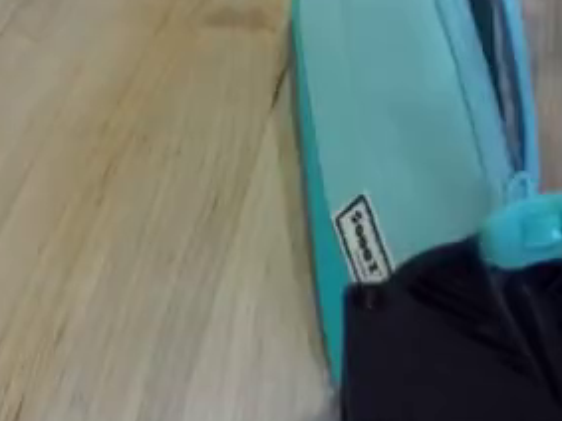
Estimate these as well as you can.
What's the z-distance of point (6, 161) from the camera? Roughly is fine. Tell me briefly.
Seen from the camera, point (6, 161) lies at a depth of 12 in.
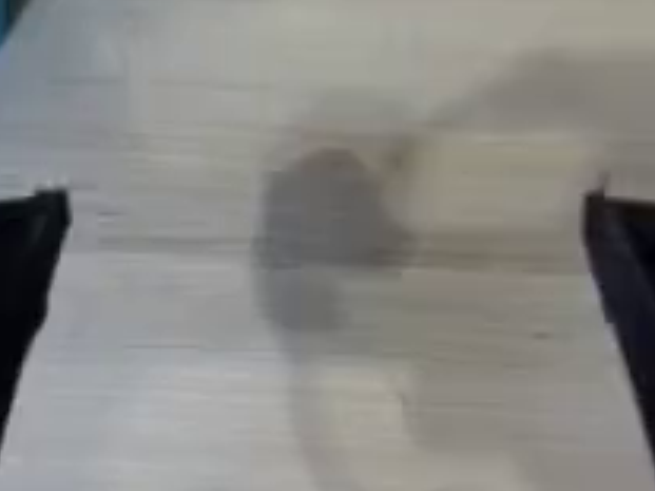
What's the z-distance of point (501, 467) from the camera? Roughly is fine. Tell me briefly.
Seen from the camera, point (501, 467) lies at a depth of 16 in.
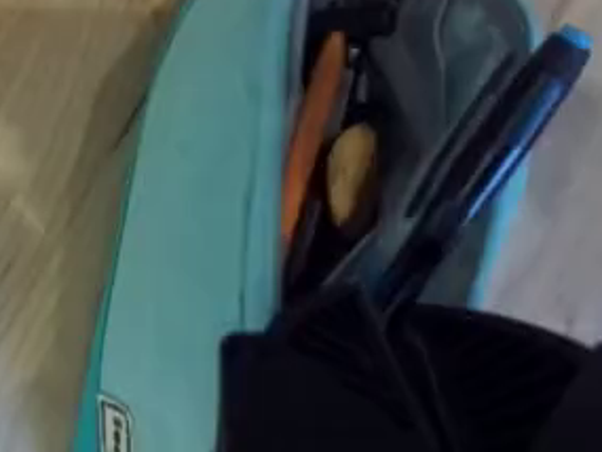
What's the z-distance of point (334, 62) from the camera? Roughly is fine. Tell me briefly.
Seen from the camera, point (334, 62) lies at a depth of 11 in.
